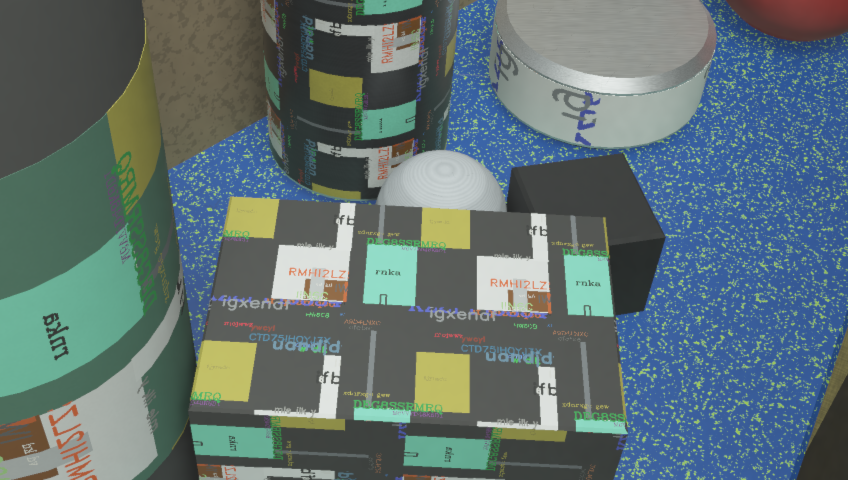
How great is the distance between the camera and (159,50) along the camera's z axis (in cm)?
39.2

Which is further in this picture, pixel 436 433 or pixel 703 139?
pixel 703 139

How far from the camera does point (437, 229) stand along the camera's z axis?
1.089 feet

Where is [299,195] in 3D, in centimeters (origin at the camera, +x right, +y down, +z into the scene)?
(-4.5, -1.6, 42.4)

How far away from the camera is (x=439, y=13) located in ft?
1.223

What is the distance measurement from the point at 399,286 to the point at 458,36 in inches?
7.91

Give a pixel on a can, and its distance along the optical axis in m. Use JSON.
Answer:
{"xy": [602, 67], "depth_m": 0.427}

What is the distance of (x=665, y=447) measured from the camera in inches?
14.15

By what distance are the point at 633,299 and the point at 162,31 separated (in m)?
0.178

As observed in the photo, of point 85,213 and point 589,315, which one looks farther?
point 589,315

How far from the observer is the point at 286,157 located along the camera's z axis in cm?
41.7

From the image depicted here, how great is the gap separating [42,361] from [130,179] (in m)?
0.043

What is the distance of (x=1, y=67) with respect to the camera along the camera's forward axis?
19.2 cm

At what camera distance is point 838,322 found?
39.7 cm

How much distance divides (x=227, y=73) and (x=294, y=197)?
1.98 inches

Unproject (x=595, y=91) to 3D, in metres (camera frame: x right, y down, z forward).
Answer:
(0.062, -0.053, 0.424)

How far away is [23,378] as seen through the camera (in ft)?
0.799

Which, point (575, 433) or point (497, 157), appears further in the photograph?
point (497, 157)
